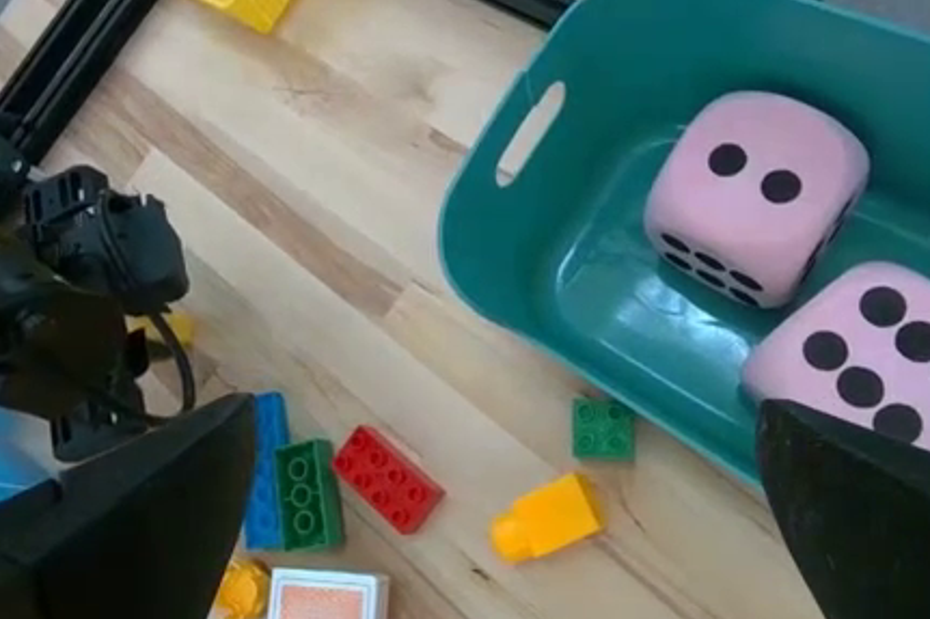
Q: Order the larger yellow block near [553, 516] and the small yellow block near [240, 600] by distance to the camera: which is closest?
A: larger yellow block
Q: What's the larger yellow block near [553, 516]'s width? In m, please. Digits only.
A: 0.031
Q: What would a ruler say the larger yellow block near [553, 516] is, lengthwise? In m, please. Digits only.
A: 0.060
Q: How far from the larger yellow block near [553, 516] is the small yellow block near [240, 600]? In m, please. Digits only.
A: 0.208
